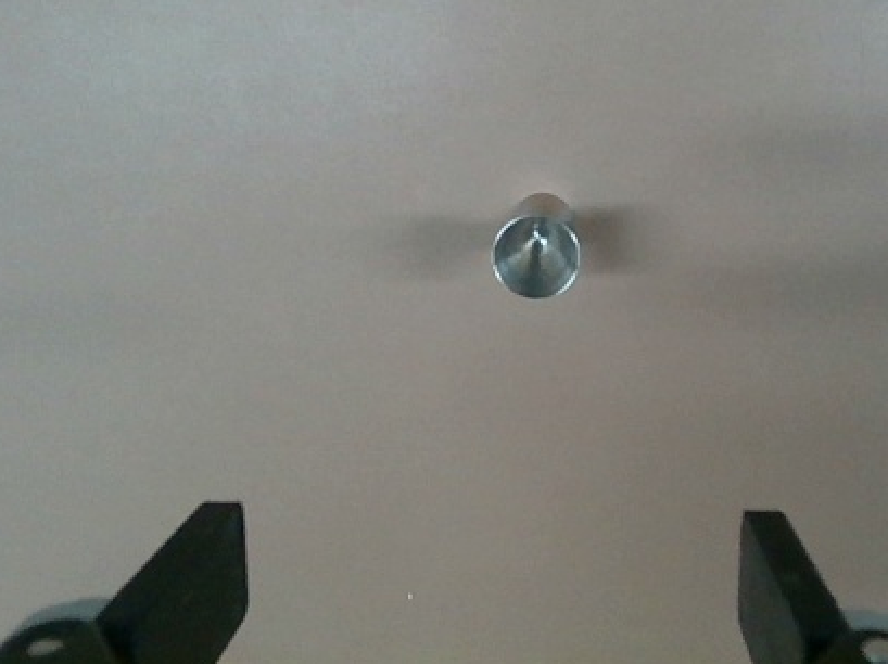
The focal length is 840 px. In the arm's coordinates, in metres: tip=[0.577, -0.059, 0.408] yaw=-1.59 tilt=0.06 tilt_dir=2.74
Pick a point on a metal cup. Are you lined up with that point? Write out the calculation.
Metal cup: at (539, 252)
Going straight down, the gripper lands at: (542, 263)
Gap right in the image ≈ -0.002 m
Gap up in the image ≈ 0.006 m
Image right, in the arm's axes = (cos(yaw), sin(yaw)) = (cos(-1.59), sin(-1.59)) = (-0.019, -1.000)
Image up, in the arm's axes = (-sin(yaw), cos(yaw)) = (1.000, -0.019)
Move = gap right · image right + gap up · image up = -0.002 · (-0.019, -1.000) + 0.006 · (1.000, -0.019) = (0.006, 0.002) m
New position = tip + move = (0.577, -0.059) + (0.006, 0.002) = (0.583, -0.057) m
Distance to move = √(0.006² + 0.002²) = 0.006 m
Lined up (within 0.02 m)? 0.006 < 0.02, so yes
